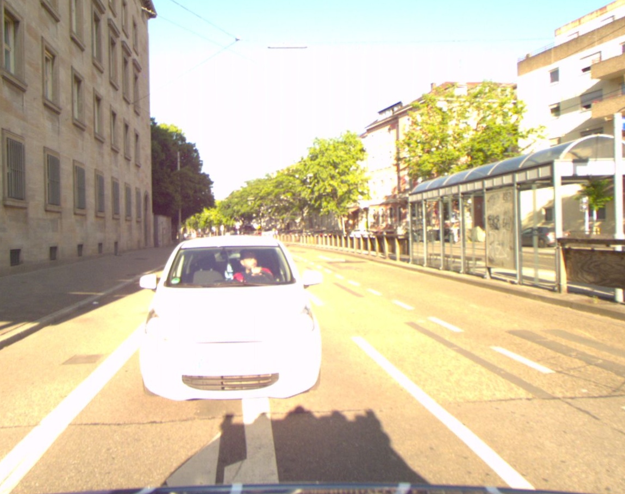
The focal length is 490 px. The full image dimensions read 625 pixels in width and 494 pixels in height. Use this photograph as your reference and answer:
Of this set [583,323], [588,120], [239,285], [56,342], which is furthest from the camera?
[588,120]

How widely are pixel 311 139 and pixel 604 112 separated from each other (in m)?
37.4

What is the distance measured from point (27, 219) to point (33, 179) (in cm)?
153

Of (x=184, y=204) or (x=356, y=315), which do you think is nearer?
(x=356, y=315)

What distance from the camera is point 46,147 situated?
58.0 ft

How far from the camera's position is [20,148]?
49.9ft

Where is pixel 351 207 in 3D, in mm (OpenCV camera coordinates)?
(5282, -5996, 77299)

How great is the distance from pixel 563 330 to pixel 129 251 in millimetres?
27823

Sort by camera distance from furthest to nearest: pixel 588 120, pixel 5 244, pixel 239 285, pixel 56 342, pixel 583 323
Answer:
pixel 588 120 > pixel 5 244 > pixel 583 323 > pixel 56 342 > pixel 239 285

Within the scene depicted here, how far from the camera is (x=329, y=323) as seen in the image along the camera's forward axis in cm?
888

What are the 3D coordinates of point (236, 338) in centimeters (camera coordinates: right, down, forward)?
(-66, 77, 409)

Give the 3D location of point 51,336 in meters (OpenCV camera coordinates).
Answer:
(-4.43, 1.52, 7.77)

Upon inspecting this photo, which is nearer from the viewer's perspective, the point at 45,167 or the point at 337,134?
the point at 45,167

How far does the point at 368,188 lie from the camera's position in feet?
218

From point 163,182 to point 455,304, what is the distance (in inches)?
1722

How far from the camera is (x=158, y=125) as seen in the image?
54774 millimetres

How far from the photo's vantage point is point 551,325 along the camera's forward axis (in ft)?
28.4

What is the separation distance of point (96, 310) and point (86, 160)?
1455 cm

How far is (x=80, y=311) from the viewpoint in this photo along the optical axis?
993cm

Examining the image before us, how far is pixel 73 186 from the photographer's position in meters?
20.5

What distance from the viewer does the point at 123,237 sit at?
29414 mm

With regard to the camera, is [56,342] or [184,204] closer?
[56,342]

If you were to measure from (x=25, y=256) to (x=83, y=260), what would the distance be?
6138mm
